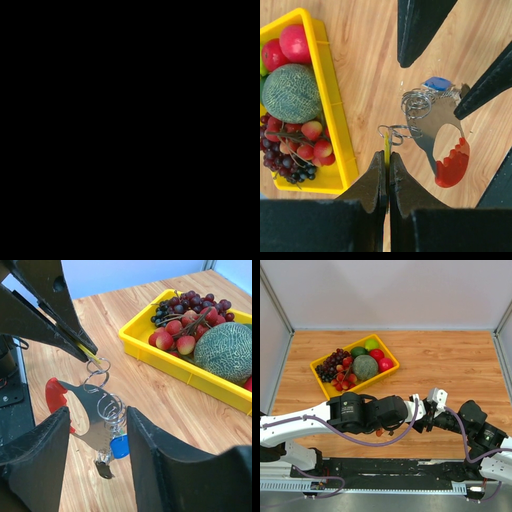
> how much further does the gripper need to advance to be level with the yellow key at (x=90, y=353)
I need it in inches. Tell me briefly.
I'd say 1.6 inches.
